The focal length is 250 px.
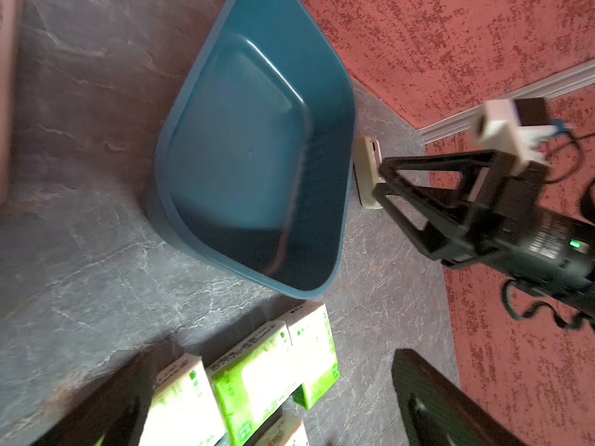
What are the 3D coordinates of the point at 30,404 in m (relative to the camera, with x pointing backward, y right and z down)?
(-0.116, -0.137, 0.087)

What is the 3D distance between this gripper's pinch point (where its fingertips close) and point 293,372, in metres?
0.139

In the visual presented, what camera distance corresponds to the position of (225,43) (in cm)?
24.0

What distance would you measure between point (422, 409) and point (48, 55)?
0.830 feet

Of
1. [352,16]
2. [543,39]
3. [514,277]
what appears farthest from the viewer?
[543,39]

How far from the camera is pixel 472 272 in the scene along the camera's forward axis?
2.193 feet

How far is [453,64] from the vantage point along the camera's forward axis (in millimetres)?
504

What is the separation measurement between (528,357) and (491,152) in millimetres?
617

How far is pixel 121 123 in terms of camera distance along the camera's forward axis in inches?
6.50

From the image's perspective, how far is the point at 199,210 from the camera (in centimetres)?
19.5

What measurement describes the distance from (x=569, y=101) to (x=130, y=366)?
843mm

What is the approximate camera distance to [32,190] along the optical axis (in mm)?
127

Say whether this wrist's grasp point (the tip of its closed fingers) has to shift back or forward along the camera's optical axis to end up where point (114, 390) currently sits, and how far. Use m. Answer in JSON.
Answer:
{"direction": "back", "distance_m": 0.026}

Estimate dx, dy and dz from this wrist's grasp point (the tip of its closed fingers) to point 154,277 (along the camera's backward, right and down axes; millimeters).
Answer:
(-72, -91, -14)

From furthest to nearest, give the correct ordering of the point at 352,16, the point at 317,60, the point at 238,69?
the point at 352,16 → the point at 317,60 → the point at 238,69

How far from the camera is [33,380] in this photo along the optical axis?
4.65 inches

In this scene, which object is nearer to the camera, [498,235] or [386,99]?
[498,235]

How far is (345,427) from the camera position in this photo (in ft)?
0.981

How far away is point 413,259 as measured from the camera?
527 mm

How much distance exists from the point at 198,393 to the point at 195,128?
185 mm

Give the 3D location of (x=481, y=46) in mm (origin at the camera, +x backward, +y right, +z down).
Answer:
(-469, 318, -290)

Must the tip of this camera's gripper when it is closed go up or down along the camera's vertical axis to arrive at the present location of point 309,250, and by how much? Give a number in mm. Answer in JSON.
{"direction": "up", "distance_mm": 26}

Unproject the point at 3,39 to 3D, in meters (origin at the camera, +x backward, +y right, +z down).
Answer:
(-0.106, -0.140, -0.082)

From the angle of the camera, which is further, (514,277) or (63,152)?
(514,277)

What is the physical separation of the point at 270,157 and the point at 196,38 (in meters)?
0.121

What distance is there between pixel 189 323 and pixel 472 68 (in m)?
0.647

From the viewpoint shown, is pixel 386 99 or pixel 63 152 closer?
pixel 63 152
